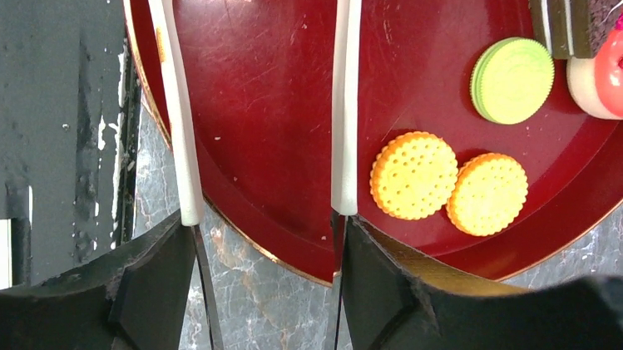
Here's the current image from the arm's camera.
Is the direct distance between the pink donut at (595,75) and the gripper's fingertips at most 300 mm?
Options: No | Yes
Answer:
Yes
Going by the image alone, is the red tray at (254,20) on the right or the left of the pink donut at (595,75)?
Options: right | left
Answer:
left
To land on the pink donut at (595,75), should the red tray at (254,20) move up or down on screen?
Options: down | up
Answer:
down
